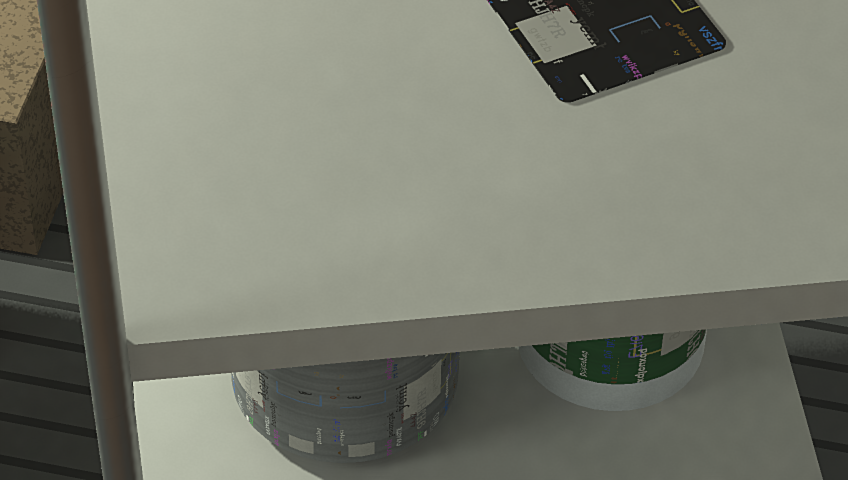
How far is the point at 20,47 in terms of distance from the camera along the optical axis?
1180 mm

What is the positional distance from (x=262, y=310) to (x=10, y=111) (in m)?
0.504

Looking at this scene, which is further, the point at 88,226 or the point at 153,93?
the point at 153,93

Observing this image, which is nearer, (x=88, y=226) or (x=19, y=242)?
(x=88, y=226)

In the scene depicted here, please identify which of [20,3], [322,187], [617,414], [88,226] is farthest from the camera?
[20,3]

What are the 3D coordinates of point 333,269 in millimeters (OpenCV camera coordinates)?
(-24, 8, 685)

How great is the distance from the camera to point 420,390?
86.2 centimetres

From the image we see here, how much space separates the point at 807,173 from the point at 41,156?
0.562m

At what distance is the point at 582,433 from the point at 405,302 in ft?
0.751

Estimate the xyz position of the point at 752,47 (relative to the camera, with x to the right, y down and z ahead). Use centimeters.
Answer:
(9.4, -5.5, 74.1)

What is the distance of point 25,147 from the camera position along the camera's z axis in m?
1.168

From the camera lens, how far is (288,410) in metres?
0.861

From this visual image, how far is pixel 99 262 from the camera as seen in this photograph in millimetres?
634

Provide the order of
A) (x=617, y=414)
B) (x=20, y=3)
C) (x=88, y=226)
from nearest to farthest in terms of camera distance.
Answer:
(x=88, y=226) < (x=617, y=414) < (x=20, y=3)

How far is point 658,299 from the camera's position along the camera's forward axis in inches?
26.79

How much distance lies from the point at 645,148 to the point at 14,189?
20.87 inches

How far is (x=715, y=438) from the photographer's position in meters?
0.892

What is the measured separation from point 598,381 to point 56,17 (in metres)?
0.360

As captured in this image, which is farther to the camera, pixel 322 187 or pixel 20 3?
pixel 20 3

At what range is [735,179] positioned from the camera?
708 millimetres

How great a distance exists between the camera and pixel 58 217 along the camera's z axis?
1236 millimetres

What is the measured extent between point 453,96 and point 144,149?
8.7 cm

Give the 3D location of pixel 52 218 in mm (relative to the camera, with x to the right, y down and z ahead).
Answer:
(-176, -10, 1231)
